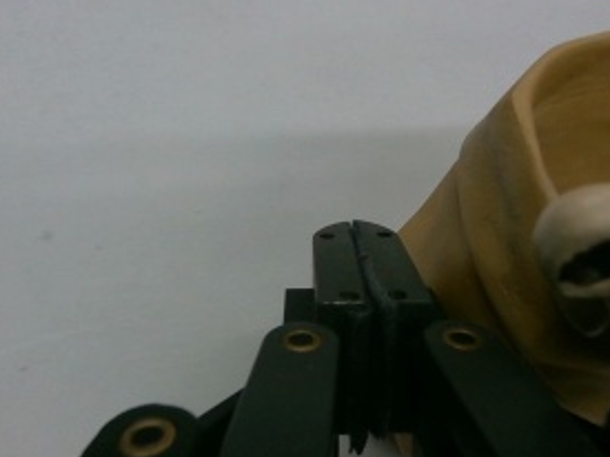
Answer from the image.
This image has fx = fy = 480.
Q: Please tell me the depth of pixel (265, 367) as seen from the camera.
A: 63mm
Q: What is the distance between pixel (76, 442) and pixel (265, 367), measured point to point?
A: 75mm
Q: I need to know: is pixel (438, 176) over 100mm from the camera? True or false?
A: True
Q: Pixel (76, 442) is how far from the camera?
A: 111mm
